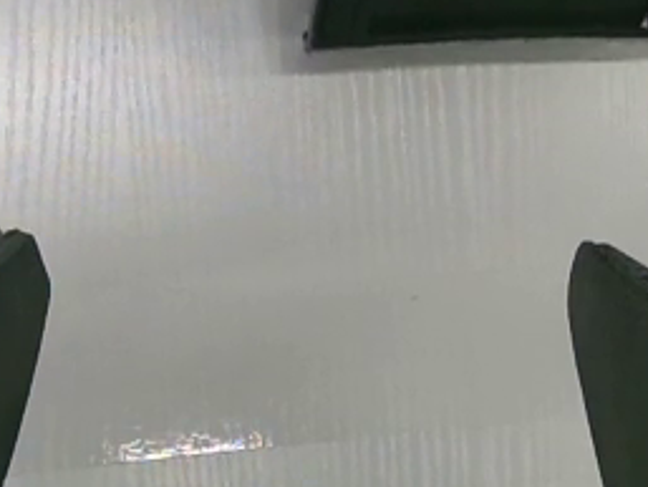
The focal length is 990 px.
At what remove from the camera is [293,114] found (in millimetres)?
294

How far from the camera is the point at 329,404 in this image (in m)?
0.301

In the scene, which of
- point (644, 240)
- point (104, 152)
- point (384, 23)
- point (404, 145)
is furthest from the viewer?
point (644, 240)

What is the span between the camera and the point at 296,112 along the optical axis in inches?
11.58

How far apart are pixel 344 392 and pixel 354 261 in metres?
0.039

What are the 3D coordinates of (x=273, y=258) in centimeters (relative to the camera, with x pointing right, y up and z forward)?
(-1.5, -0.4, 29.5)

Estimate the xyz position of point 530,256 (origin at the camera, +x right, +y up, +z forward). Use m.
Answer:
(0.066, -0.004, 0.315)

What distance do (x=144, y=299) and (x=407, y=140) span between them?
3.62 inches

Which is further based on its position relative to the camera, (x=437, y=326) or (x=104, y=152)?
(x=437, y=326)

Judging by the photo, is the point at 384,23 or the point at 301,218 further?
the point at 301,218

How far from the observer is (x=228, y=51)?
28.8 cm

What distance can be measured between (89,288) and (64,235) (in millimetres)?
17

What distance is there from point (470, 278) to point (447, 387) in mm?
34

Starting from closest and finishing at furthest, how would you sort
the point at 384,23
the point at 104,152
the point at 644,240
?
1. the point at 384,23
2. the point at 104,152
3. the point at 644,240

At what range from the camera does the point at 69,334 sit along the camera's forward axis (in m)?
0.282

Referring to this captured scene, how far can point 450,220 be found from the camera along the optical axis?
1.011 feet

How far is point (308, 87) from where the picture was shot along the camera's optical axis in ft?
0.967

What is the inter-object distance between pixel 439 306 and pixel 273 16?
102mm

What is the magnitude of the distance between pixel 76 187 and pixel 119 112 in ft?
0.081

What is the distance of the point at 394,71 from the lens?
0.301 metres

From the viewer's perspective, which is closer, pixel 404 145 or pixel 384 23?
pixel 384 23

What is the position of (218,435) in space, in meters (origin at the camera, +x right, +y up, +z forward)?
(-0.031, -0.055, 0.294)

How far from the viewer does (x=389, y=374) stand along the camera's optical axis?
30.6 centimetres
